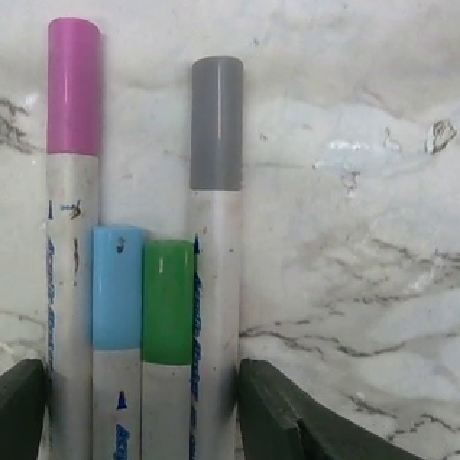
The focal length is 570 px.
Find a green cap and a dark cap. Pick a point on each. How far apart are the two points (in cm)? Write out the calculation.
Green cap: pixel (167, 258), depth: about 13.7 cm
Dark cap: pixel (217, 77), depth: about 13.4 cm
Offset across the image: about 4.4 cm
Depth offset = 13.7 - 13.4 = 0.3 cm
Straight-line distance = sqrt(offset across the image^2 + depth offset^2) = sqrt(4.4^2 + 0.3^2) = 4.4 cm
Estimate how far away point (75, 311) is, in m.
0.140
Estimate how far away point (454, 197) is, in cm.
14.6
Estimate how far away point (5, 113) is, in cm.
14.1
